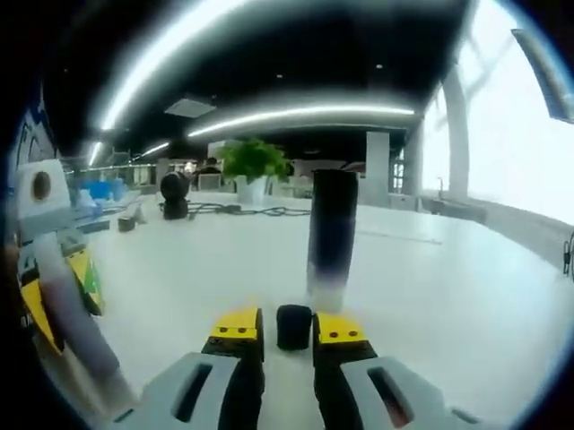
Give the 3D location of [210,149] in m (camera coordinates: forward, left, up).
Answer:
(4.187, 2.137, 1.800)

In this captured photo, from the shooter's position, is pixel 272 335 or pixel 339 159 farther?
pixel 339 159

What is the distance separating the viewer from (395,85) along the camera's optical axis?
214.7cm

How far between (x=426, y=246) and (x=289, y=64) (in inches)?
110.76

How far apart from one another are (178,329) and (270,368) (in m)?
0.082

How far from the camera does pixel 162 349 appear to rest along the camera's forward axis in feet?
0.291

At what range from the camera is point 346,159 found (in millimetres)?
4650

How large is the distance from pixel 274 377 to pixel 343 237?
111mm

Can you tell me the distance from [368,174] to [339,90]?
230.3 centimetres

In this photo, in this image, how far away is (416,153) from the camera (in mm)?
3227

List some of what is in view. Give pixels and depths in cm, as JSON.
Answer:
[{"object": "white table", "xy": [448, 296], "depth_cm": 15.6}, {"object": "plant", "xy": [251, 163], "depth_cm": 78.9}, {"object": "small black cap", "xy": [293, 324], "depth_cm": 10.2}, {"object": "tall black cylinder bottle", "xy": [332, 235], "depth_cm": 14.0}]

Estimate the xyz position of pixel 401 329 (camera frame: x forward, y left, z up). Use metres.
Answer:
(0.126, -0.091, -0.094)

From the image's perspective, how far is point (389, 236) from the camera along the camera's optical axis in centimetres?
40.9

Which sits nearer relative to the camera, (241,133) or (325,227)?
(325,227)

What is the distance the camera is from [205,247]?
29.5 cm

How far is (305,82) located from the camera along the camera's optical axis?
2479 mm

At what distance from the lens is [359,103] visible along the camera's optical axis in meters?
2.915
